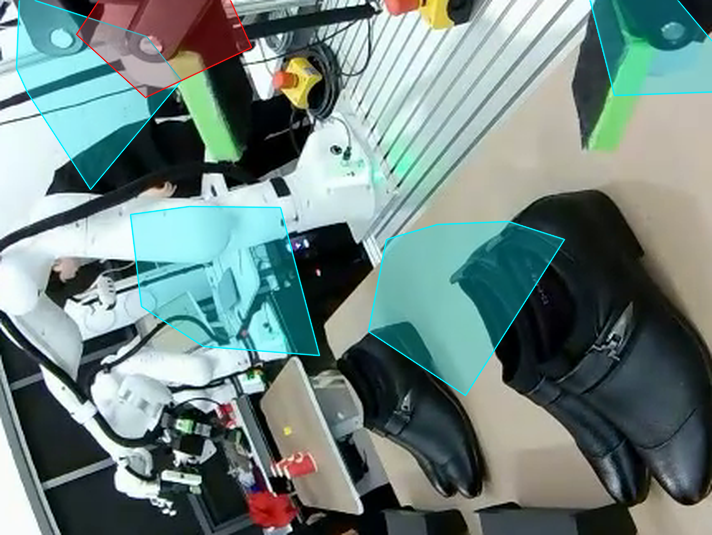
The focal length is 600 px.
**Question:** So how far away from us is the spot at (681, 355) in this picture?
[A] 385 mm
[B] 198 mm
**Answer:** A

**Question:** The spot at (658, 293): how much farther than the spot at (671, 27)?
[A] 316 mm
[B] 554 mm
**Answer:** A

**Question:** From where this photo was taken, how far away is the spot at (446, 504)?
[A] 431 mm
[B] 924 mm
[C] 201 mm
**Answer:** B

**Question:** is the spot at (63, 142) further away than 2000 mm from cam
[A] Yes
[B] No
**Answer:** A

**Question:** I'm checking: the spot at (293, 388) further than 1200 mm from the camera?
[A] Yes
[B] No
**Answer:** A

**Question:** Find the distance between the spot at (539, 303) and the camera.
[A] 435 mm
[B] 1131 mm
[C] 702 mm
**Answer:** A

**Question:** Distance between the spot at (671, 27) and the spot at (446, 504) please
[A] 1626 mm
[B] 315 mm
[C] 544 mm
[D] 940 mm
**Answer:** D

